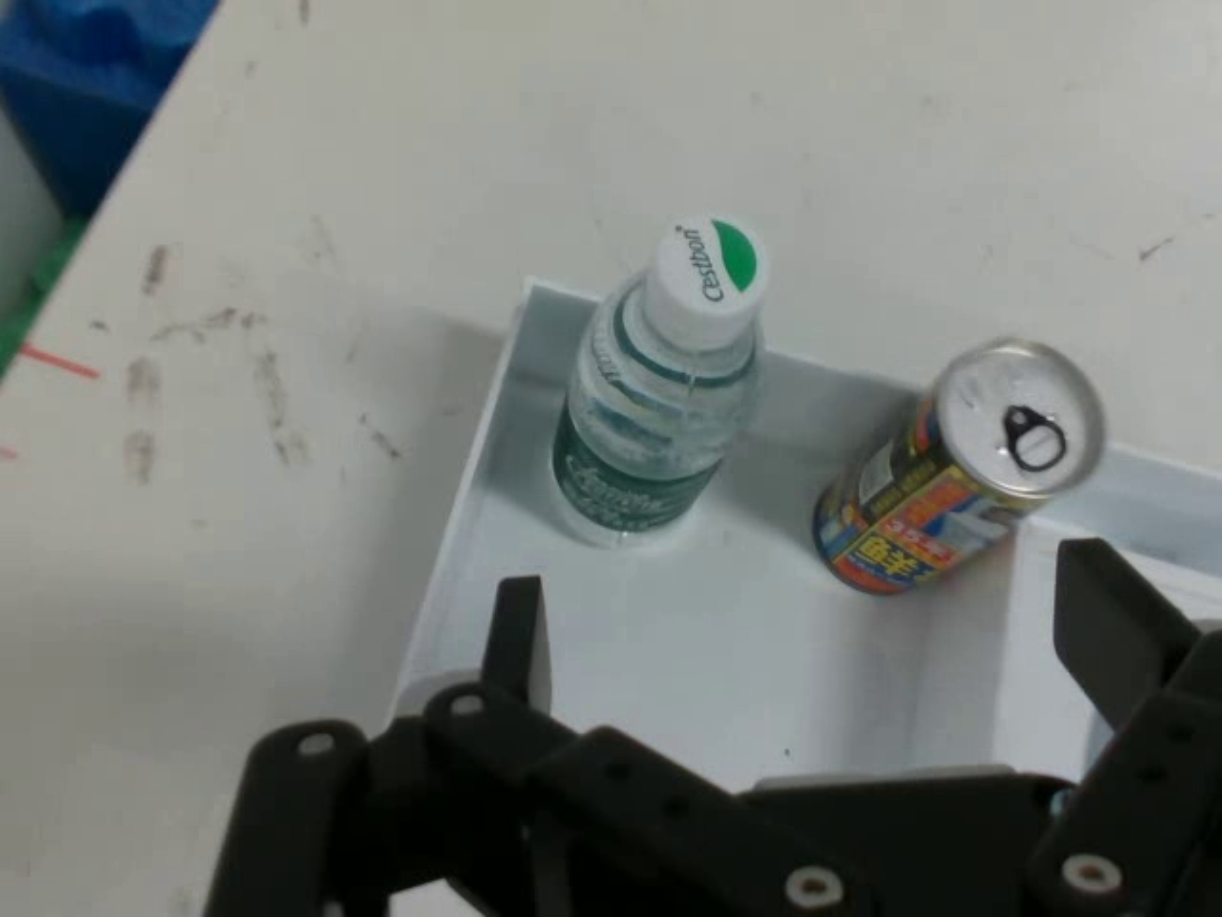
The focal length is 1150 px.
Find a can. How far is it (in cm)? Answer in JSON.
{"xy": [1003, 434], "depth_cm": 35.8}
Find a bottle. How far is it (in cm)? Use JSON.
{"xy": [663, 381], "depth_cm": 32.8}
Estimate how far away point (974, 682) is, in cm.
41.1
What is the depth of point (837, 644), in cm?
46.2
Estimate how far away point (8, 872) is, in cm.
39.6
